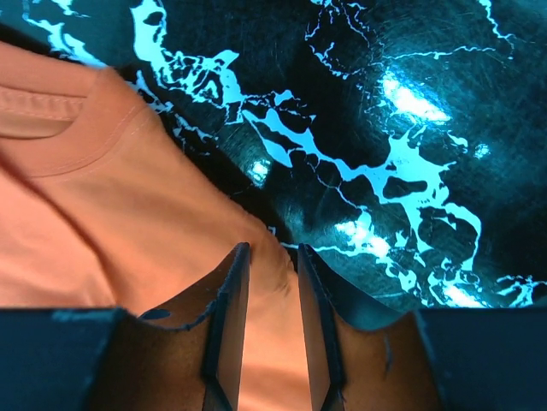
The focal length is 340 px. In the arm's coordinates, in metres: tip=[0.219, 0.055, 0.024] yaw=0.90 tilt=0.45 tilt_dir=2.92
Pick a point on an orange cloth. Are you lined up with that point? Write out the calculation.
Orange cloth: at (111, 218)
Where the gripper would land: (275, 246)
Offset right in the image ≈ -0.086 m
Offset up in the image ≈ 0.005 m
Image right, in the arm's axes = (cos(yaw), sin(yaw)) = (cos(0.90), sin(0.90)) = (0.622, 0.783)
Image up, in the arm's axes = (-sin(yaw), cos(yaw)) = (-0.783, 0.622)
Move = offset right × image right + offset up × image up = -0.086 × (0.622, 0.783) + 0.005 × (-0.783, 0.622) = (-0.057, -0.064) m
New position = tip + move = (0.219, 0.055) + (-0.057, -0.064) = (0.162, -0.009) m
Length of the move = √((-0.057)² + (-0.064)²) = 0.086 m
Lined up (within 0.02 m)? 0.086 ≥ 0.02, so no
